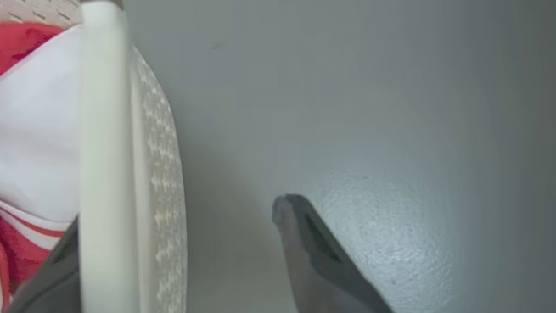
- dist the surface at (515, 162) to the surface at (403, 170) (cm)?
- 4.8 centimetres
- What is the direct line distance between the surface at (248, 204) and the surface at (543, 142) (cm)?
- 13.6 centimetres
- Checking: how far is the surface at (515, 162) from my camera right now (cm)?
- 21.6 centimetres
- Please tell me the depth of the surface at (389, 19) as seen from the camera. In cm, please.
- 22.3 centimetres
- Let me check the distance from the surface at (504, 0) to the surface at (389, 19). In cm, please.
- 5.2 centimetres
